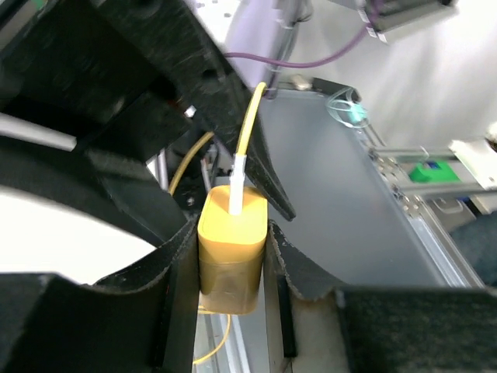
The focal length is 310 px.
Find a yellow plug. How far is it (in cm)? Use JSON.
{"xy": [231, 240], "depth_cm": 11.5}
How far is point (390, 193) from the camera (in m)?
0.697
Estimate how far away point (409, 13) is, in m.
0.556
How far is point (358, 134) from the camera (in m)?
0.811
